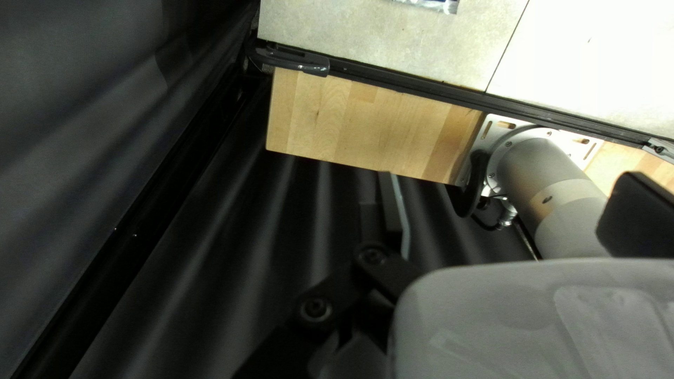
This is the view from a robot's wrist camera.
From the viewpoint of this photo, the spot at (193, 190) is 79.5 centimetres away.
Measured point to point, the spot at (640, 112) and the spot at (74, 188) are 75.4 centimetres apart.
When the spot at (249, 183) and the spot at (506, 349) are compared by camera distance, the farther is the spot at (249, 183).
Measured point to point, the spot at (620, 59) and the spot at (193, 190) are 75.3 centimetres apart.
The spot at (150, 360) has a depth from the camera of 50.5 centimetres.
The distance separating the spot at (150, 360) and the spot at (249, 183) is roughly 41.9 centimetres.
